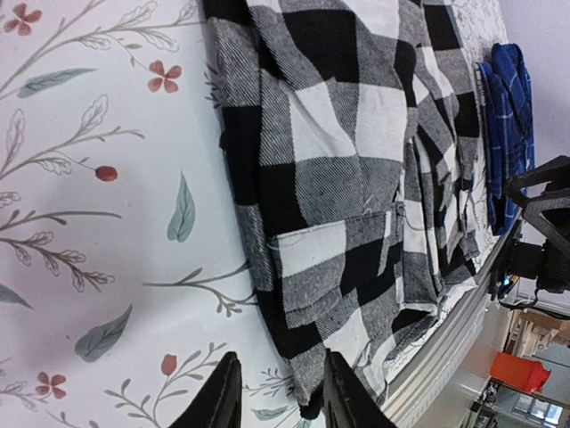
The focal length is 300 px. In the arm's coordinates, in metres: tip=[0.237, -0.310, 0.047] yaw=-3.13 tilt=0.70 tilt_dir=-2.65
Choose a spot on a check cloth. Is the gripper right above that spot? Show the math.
Check cloth: pixel (347, 97)
Where the gripper would land: (223, 314)
Error right in the picture ~ 0.066 m
Error up in the picture ~ 0.100 m
Picture right, in the arm's axes = (cos(yaw), sin(yaw)) = (cos(-3.13), sin(-3.13)) = (-1.000, -0.012)
Picture up, in the arm's axes = (-sin(yaw), cos(yaw)) = (0.012, -1.000)
Move = error right * picture right + error up * picture up = 0.066 * (-1.000, -0.012) + 0.100 * (0.012, -1.000) = (-0.065, -0.101) m
Target = tip + move = (0.237, -0.310) + (-0.065, -0.101) = (0.172, -0.411) m
Distance to move = sqrt((-0.065)**2 + (-0.101)**2) = 0.120 m
Lined up (within 0.02 m)? 0.120 >= 0.02, so no
